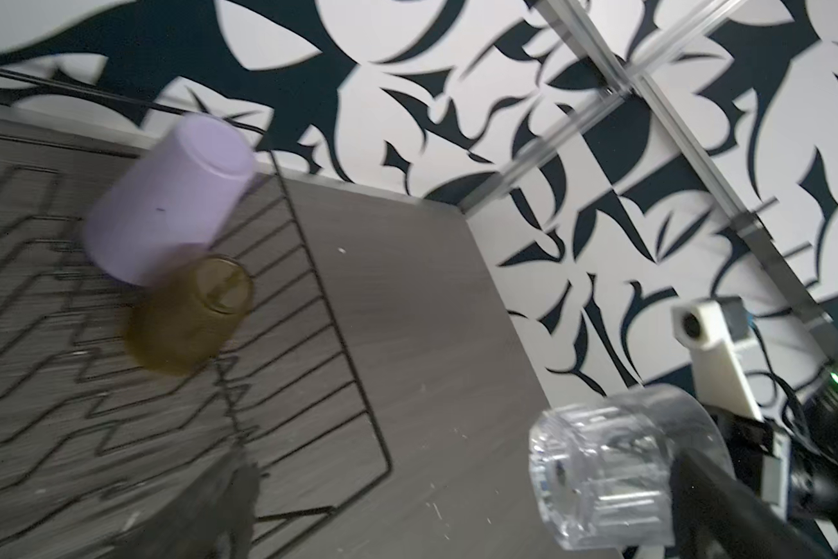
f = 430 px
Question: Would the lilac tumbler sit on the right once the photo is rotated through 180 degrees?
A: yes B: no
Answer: A

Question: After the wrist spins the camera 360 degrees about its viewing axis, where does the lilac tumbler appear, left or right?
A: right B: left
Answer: B

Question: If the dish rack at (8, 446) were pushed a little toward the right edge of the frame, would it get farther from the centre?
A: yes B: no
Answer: B

